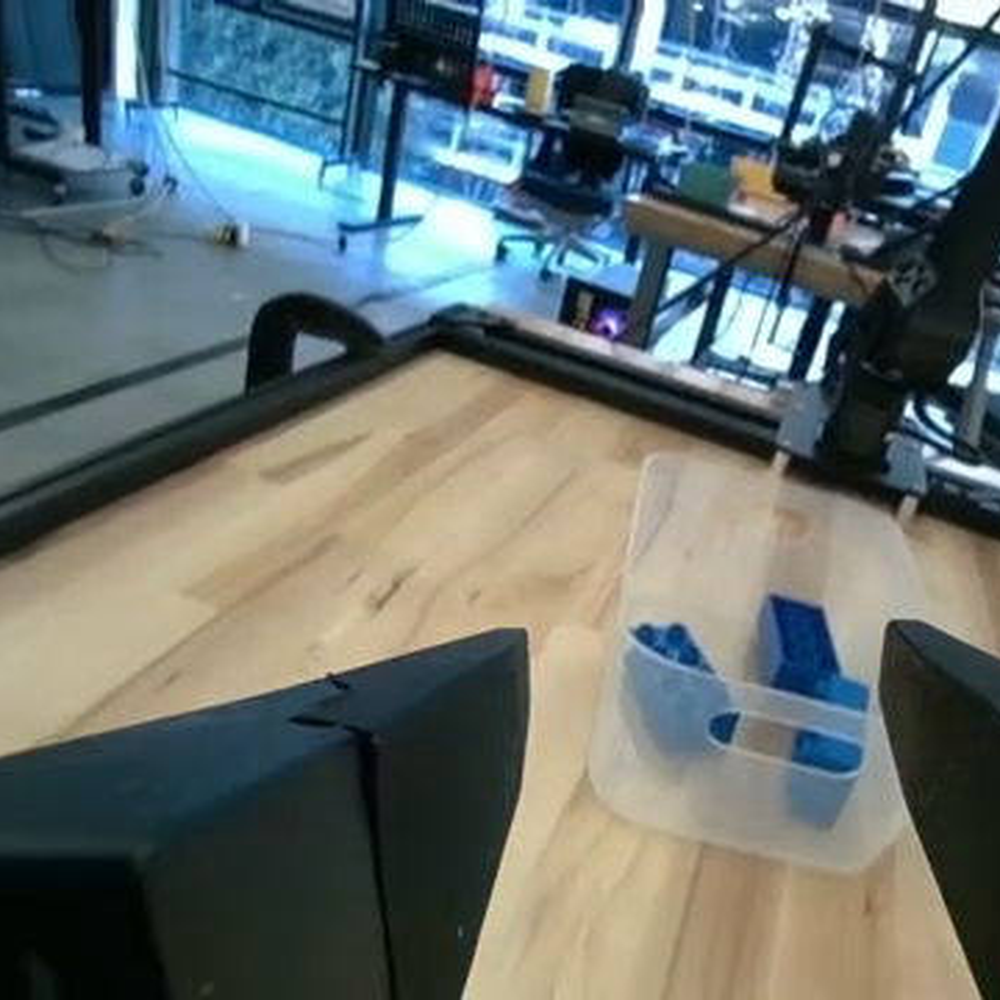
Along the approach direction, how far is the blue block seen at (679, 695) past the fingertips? Around 182 millimetres.
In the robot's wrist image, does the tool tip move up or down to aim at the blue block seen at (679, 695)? Down.
